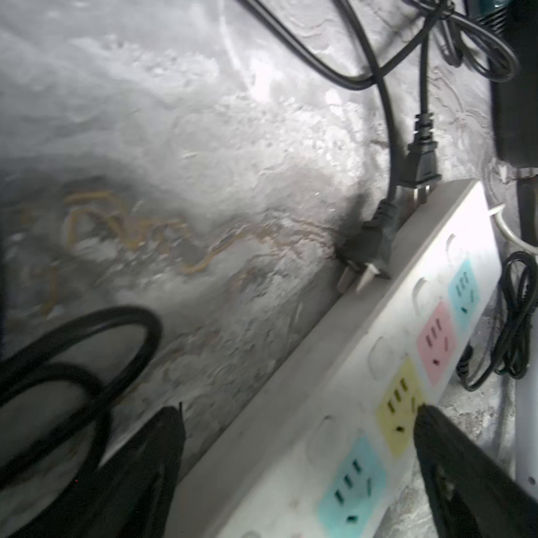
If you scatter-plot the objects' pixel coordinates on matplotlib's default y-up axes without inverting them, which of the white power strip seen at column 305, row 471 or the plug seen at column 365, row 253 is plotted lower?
The plug.
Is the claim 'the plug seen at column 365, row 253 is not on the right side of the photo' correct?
No.
